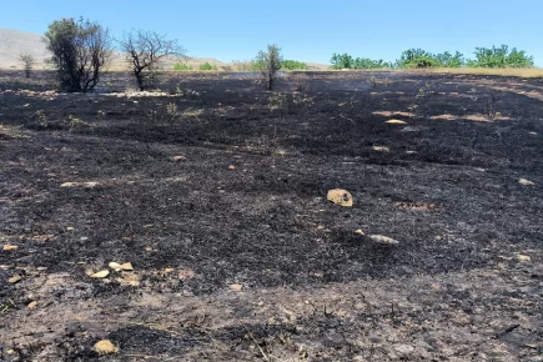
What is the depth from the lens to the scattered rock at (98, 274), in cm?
294.1
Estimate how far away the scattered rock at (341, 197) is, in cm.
471.5
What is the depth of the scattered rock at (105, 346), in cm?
216.0
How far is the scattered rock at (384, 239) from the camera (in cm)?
371.9
